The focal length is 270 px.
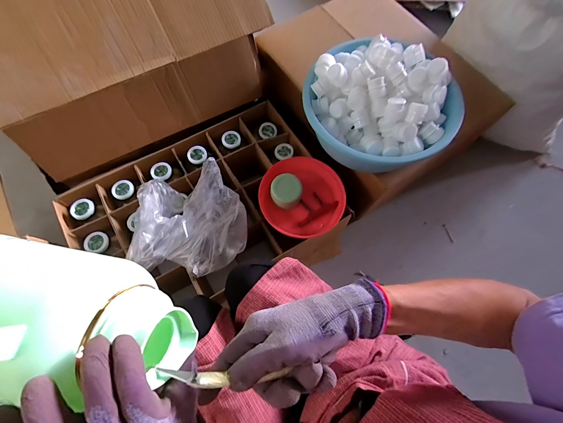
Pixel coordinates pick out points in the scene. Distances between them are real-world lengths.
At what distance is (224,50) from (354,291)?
31.02 inches

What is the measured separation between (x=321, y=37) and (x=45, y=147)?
3.321 ft

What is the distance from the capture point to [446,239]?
110.9 cm

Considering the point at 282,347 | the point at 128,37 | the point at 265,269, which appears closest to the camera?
the point at 282,347

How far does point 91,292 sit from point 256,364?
15.6 centimetres

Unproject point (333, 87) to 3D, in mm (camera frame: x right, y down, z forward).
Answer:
(132, -310, 667)

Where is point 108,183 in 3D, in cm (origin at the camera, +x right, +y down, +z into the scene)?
(-50.1, -8.1, 76.8)

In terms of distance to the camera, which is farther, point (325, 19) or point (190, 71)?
point (325, 19)

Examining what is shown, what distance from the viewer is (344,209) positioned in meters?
0.75

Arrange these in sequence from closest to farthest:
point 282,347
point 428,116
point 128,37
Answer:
point 282,347 → point 128,37 → point 428,116

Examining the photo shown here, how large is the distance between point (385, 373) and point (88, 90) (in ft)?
2.38

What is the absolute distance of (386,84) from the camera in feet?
2.18

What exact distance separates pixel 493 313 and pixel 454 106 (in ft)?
2.06

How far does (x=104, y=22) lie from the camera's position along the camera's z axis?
0.51 m

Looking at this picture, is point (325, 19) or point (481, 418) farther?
point (325, 19)

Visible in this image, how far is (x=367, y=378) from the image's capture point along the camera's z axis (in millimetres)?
411

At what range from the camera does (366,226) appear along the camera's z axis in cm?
92.2

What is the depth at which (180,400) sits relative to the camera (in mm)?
237

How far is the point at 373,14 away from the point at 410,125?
2.281 feet

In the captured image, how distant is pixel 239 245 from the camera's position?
0.67 meters

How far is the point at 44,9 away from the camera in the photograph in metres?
0.47

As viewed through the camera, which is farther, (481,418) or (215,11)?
(215,11)

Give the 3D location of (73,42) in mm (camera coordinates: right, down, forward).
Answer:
(-388, -314, 494)
